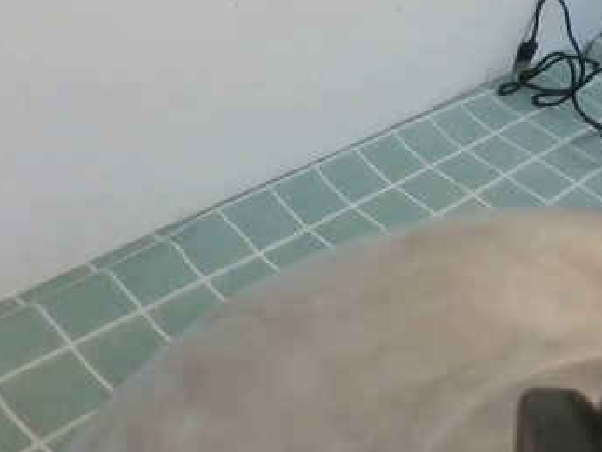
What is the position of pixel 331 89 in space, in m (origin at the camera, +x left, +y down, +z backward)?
(-0.021, -0.092, -0.706)

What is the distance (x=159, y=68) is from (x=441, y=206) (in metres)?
0.319

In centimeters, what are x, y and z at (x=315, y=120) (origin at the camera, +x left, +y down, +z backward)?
(-1.0, -7.2, -71.6)

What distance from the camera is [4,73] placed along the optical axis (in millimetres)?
470

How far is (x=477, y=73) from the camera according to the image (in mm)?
898

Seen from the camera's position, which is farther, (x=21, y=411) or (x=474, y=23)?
(x=474, y=23)

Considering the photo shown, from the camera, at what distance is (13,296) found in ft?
1.906

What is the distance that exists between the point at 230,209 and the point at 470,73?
0.889 ft

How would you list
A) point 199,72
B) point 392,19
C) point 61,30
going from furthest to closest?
point 392,19, point 199,72, point 61,30

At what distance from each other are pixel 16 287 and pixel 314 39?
9.10 inches

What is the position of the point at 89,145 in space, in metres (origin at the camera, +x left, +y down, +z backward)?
(0.108, -0.042, -0.544)

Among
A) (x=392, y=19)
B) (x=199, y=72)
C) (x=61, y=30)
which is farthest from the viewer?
(x=392, y=19)

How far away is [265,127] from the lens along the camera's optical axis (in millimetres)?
669

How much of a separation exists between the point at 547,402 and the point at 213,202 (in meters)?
0.583

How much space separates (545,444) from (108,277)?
54.6 cm

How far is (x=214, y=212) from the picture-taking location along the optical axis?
709 mm

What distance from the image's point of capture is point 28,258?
56.7 centimetres

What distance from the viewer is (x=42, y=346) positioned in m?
0.570

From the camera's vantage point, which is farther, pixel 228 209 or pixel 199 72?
pixel 228 209

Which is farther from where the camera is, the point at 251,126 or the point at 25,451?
the point at 251,126

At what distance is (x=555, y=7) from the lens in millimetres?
918

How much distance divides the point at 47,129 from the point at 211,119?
0.126m

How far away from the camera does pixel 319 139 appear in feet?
2.416
